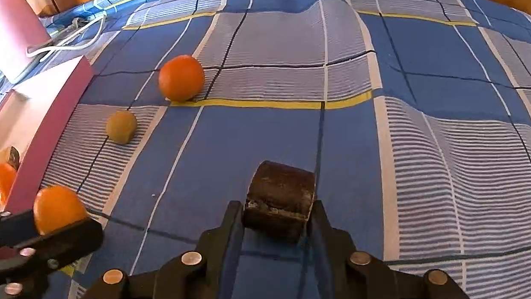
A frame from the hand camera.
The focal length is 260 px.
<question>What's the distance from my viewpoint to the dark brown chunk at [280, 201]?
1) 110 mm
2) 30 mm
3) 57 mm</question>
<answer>1</answer>
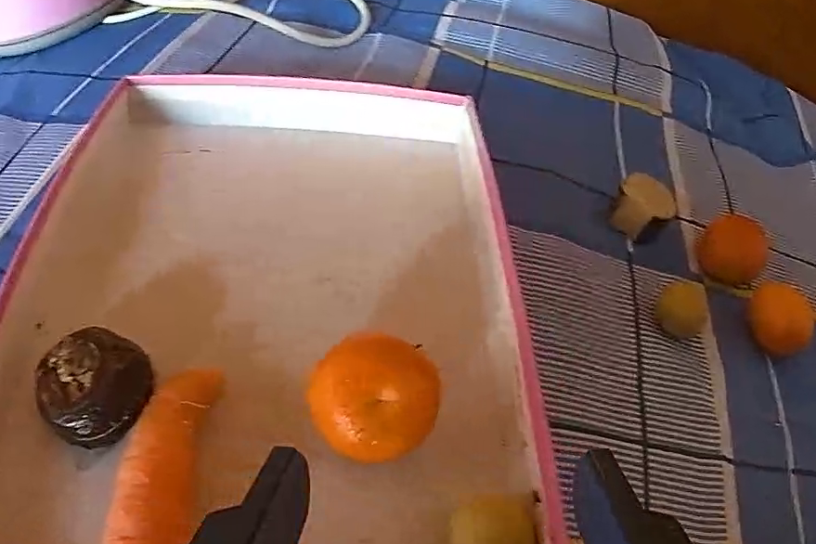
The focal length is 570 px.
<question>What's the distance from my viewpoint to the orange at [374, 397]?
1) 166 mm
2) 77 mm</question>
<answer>1</answer>
